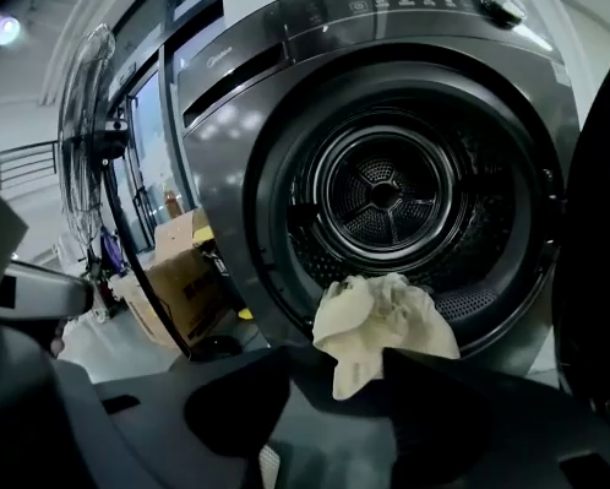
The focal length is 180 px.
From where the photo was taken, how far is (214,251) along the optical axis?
838 millimetres

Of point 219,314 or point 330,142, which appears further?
point 219,314

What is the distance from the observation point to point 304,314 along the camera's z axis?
30.1 centimetres

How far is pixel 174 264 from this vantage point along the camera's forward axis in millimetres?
924

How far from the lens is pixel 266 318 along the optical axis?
1.052 feet

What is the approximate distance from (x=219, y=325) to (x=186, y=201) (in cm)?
117.0

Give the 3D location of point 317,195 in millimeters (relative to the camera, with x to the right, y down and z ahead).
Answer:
(44, -178, 664)

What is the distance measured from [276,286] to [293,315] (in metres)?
0.061

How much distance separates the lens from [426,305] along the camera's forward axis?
24.8cm

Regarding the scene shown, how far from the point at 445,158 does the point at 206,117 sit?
0.649 m

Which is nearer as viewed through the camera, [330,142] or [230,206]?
[230,206]

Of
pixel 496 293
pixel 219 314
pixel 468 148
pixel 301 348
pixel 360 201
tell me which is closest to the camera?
pixel 496 293

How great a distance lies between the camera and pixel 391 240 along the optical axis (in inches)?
25.59

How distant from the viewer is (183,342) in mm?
683

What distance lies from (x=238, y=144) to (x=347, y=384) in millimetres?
354

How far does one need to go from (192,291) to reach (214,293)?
0.169 m

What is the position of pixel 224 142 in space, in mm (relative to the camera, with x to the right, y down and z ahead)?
(-108, -134, 227)

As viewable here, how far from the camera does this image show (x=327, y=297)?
310 millimetres

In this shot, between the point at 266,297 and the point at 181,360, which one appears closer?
the point at 266,297

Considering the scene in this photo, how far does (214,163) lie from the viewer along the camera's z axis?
243 mm

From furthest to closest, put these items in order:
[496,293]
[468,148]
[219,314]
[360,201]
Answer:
1. [219,314]
2. [360,201]
3. [468,148]
4. [496,293]

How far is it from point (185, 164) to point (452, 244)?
210.9 centimetres

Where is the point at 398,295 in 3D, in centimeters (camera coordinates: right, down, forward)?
(14.5, 8.0, 25.7)
